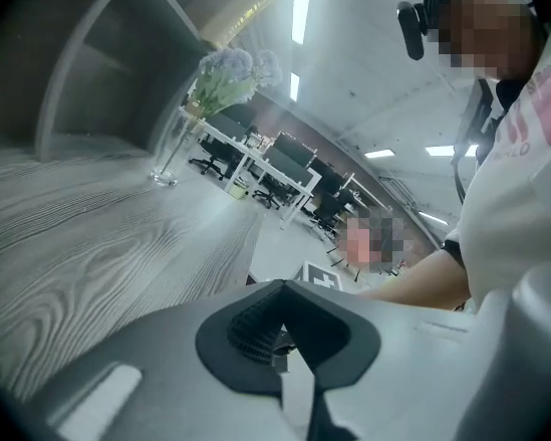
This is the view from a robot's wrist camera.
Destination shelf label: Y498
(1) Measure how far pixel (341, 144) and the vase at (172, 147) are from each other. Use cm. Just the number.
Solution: 519.1
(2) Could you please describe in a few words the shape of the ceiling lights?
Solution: Long and rectangular
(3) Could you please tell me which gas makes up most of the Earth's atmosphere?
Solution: Nitrogen makes up most of the Earth's atmosphere.
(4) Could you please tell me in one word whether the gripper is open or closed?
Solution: Closed
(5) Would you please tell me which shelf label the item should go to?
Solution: The item should go to the shelf labelled Y498.
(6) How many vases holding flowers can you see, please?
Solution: Just one
